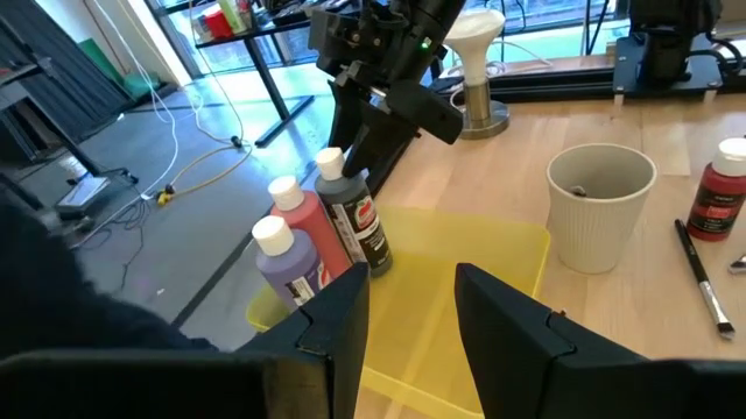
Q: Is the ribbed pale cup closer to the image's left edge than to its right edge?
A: no
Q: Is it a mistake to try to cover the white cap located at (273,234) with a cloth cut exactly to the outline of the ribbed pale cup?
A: no
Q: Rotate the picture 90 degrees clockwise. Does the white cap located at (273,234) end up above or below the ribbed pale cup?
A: above
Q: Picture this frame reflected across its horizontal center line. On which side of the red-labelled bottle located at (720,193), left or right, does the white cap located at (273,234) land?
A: left
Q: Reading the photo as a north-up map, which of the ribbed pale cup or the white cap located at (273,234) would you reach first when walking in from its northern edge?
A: the ribbed pale cup
